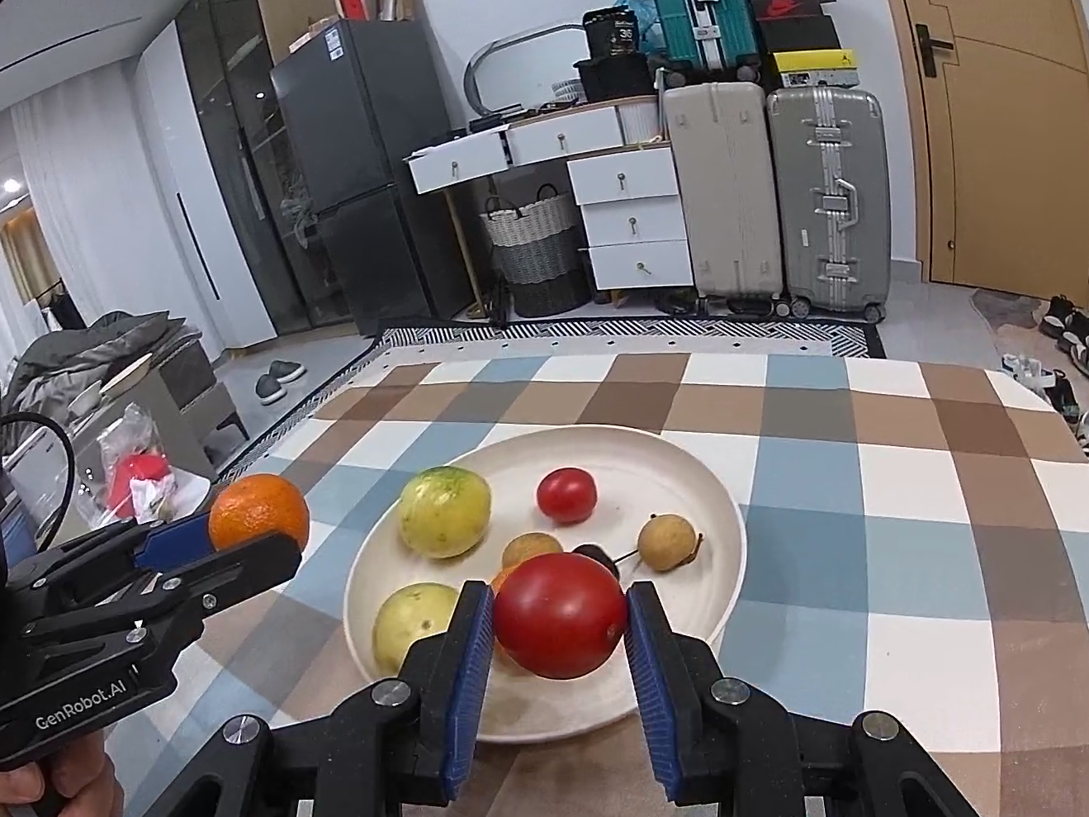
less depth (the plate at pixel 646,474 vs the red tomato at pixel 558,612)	The red tomato
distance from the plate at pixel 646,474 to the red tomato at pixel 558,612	184 mm
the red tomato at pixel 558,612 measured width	29 mm
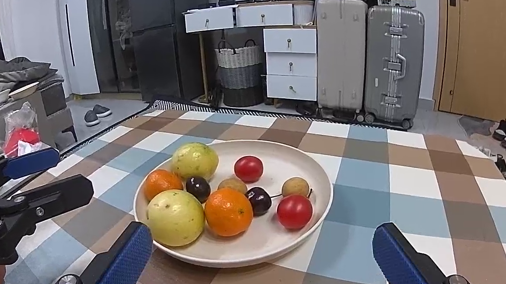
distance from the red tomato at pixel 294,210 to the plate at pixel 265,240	36 mm
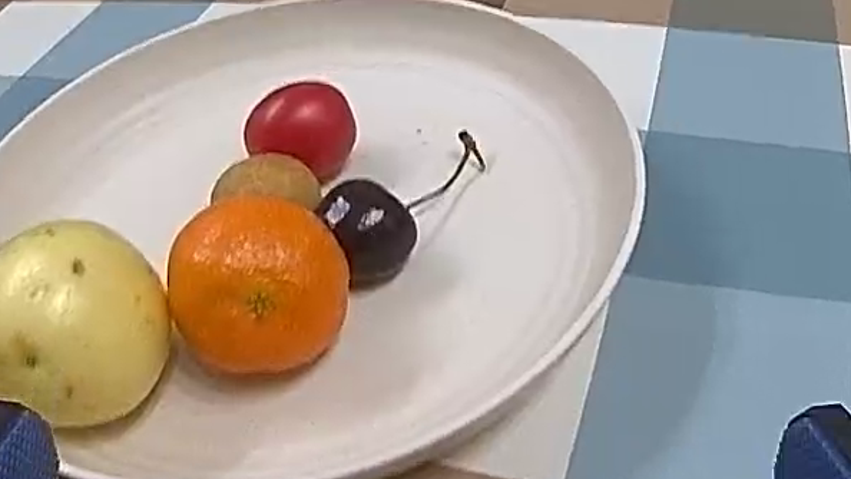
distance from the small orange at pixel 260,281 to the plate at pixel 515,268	70 mm
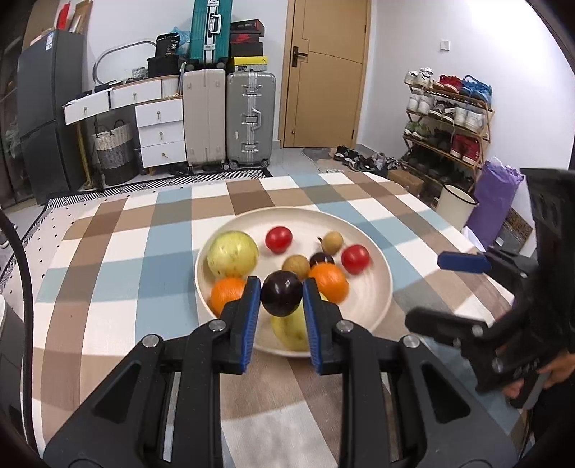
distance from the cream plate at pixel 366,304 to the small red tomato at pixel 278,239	115 mm
